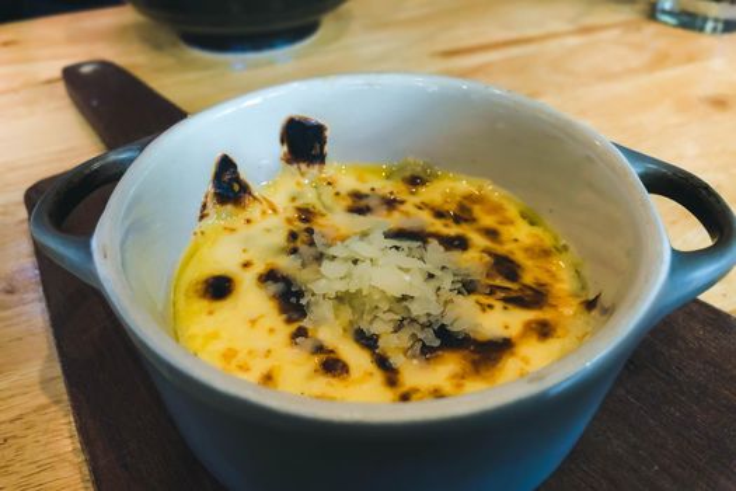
distance from the bowl rim at (383, 414) to the bowl handle at (72, 198) is roughly 12 centimetres
distance from the point at (541, 386) to the point at (234, 171) is roughly 15 centimetres
distance from the point at (389, 300) to the point at (410, 164) is roughly 8 centimetres
In this image, the depth of the point at (389, 300) is roughly 29 centimetres.
Comparing how far the bowl rim and the bowl handle at (72, 198) are from the camera, the nearer is the bowl rim.
Looking at the point at (541, 386) and the point at (410, 164), the camera sits closer to the point at (541, 386).
The point at (234, 171) is at a depth of 34 centimetres.
